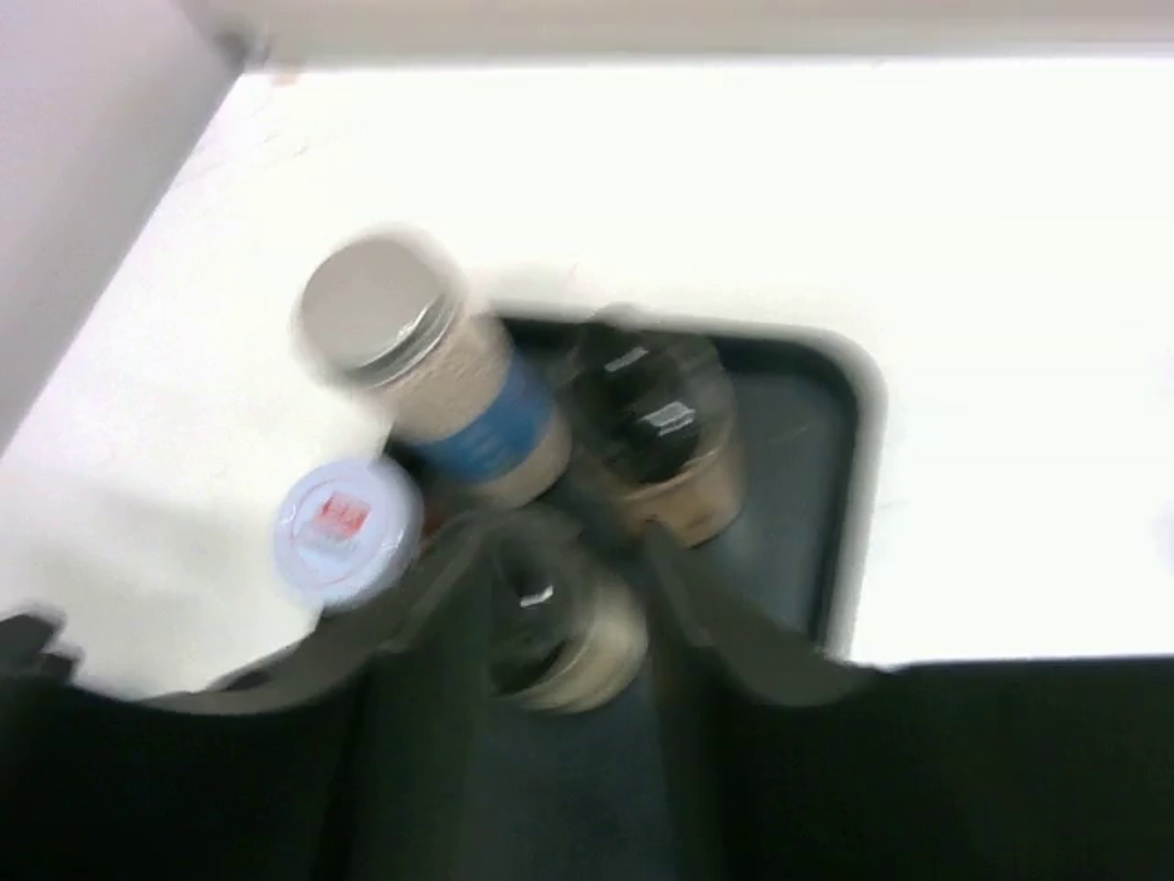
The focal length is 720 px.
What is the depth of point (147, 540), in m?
0.432
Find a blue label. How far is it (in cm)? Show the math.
Position in the image: (503, 435)
Edges: (448, 471), (542, 386)
Span in the image = sqrt((542 - 448)**2 + (471 - 386)**2) = 127 px
Real span ~ 5.8 cm
Distance from the camera = focal length * real span / span in the image = 720 * 5.8 / 127 = 32.9 cm
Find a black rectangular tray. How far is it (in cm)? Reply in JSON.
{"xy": [569, 790], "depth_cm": 31.3}
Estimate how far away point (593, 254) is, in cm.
42.7
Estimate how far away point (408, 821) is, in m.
0.081
